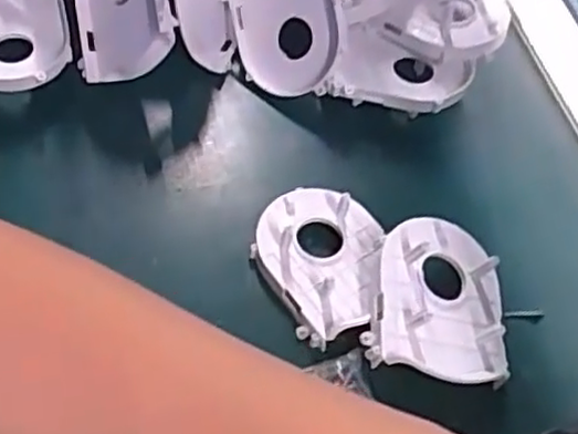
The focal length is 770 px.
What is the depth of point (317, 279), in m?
0.37
